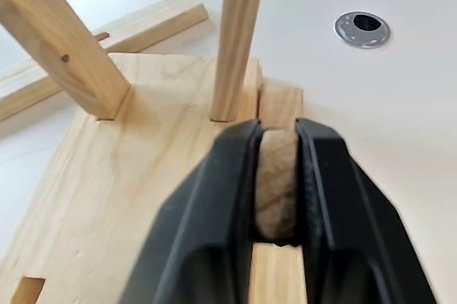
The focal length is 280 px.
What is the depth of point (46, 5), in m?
0.134
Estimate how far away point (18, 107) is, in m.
0.236
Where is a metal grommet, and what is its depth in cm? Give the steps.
Position in the image: (361, 30)
Edge pixels: (335, 29), (389, 29)
Size in pixels = 389 - 335 = 54 px
Actual size ≈ 5.5 cm
Distance = focal length × actual size / size in pixels = 280 × 5.5 / 54 = 28.5 cm
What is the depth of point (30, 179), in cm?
20.6
